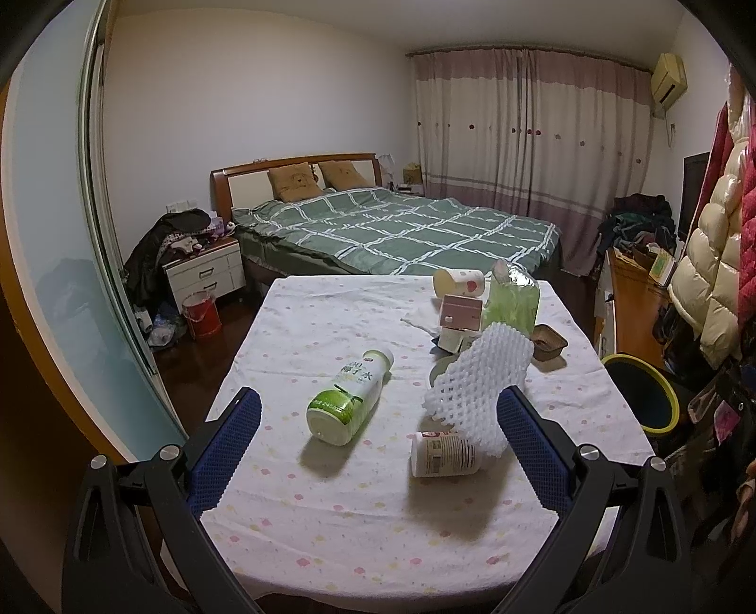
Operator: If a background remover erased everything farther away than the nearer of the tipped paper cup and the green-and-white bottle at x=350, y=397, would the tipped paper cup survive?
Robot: No
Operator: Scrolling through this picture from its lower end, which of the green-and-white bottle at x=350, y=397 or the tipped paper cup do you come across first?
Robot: The green-and-white bottle
